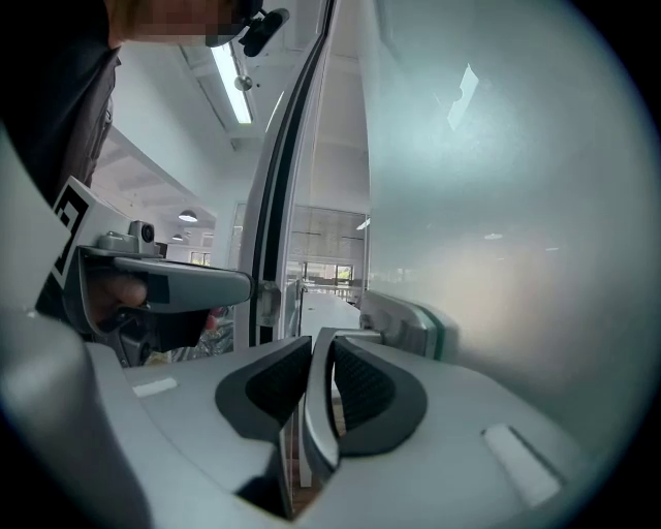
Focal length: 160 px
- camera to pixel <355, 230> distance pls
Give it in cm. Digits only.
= 326.0
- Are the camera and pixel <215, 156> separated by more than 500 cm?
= No.
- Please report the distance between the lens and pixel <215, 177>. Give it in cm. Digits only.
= 232.8
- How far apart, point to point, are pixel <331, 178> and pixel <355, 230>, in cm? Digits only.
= 126.0
